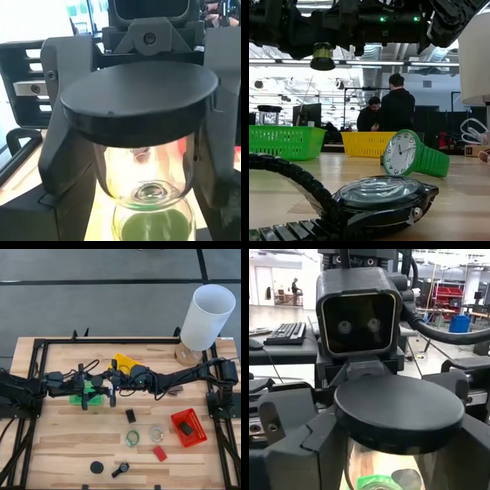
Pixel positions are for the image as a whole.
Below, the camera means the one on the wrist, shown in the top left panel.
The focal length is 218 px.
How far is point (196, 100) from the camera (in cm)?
6.1
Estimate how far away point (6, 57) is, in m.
0.134
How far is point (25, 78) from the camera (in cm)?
14.0
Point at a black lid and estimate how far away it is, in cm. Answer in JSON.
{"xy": [138, 100], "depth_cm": 6.4}
